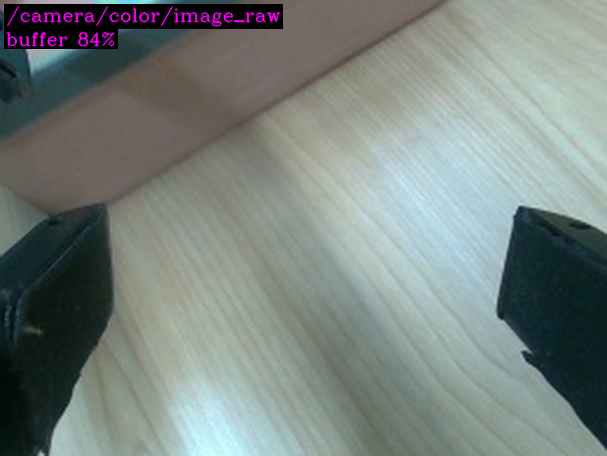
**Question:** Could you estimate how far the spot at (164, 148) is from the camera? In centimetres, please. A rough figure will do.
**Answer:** 22

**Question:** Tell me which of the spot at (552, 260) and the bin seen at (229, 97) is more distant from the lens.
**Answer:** bin seen at (229, 97)

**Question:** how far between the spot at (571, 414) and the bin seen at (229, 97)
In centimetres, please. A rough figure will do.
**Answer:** 18

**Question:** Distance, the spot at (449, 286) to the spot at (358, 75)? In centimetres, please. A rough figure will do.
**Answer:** 11

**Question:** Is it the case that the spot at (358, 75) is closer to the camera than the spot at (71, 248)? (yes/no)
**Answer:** No

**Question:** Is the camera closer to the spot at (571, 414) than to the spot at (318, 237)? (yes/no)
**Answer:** Yes

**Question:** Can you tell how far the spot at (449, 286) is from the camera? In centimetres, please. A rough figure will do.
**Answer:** 20

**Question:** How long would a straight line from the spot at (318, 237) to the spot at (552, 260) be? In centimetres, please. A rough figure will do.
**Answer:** 13

